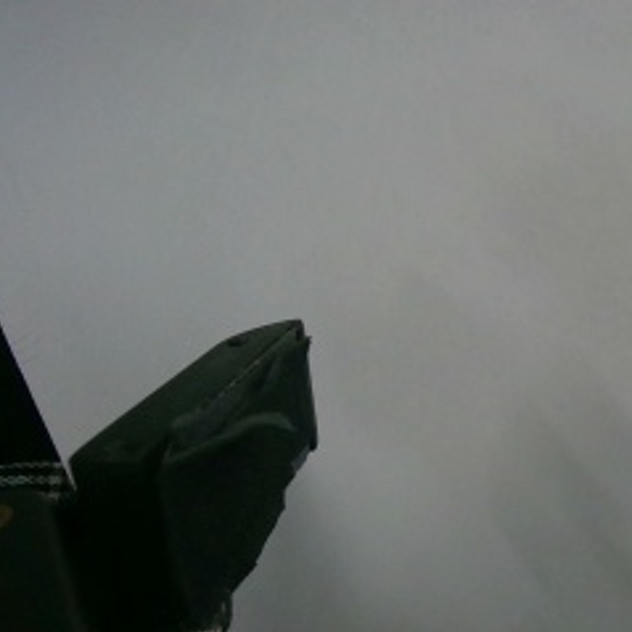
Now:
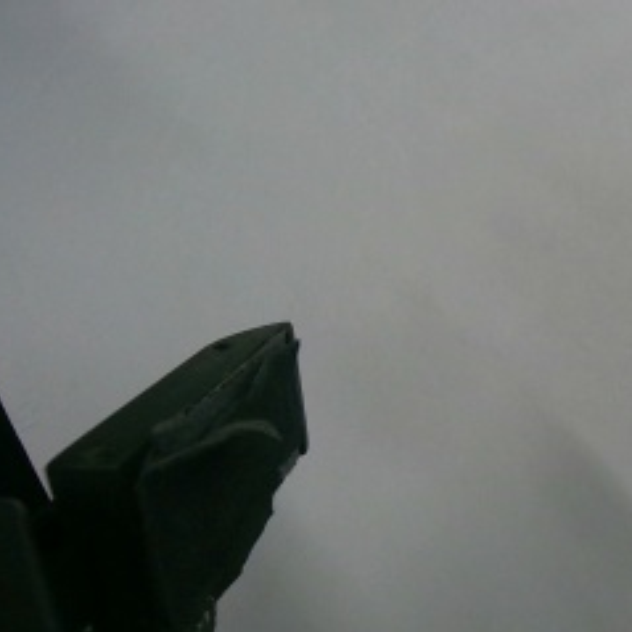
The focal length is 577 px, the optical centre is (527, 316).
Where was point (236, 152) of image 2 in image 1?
[262, 75]
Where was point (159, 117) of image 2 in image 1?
[180, 32]
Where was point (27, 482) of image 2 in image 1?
[32, 420]
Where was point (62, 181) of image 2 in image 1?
[73, 96]
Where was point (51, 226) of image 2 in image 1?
[61, 145]
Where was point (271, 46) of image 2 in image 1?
out of view
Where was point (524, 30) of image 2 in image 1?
out of view
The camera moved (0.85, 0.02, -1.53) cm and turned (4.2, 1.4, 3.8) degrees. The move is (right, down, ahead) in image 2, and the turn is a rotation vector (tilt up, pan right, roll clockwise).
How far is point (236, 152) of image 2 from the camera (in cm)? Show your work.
Same point in image 1: (262, 75)
Lens distortion: small
Without the rotation = (262, 75) rotated by (-4.2, -1.4, -3.8) degrees = (238, 139)
Disparity in y = 139 - 152 = -13 px
Pixels from centre = 139 - 316 = -177 px
Depth = (focal length * move down - pixels from centre * move ahead) / disparity = (577 * 0.02 - (-177) * (-1.53)) / (-13) = (11.54 - 270.81) / (-13) = -259.27 / (-13) = 19.9 cm
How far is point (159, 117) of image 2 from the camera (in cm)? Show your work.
Same point in image 1: (180, 32)
Lens distortion: small
Without the rotation = (180, 32) rotated by (-4.2, -1.4, -3.8) degrees = (155, 102)
Disparity in y = 102 - 117 = -15 px
Pixels from centre = 102 - 316 = -214 px
Depth = (focal length * move down - pixels from centre * move ahead) / disparity = (577 * 0.02 - (-214) * (-1.53)) / (-15) = (11.54 - 327.42) / (-15) = -315.88 / (-15) = 21.1 cm
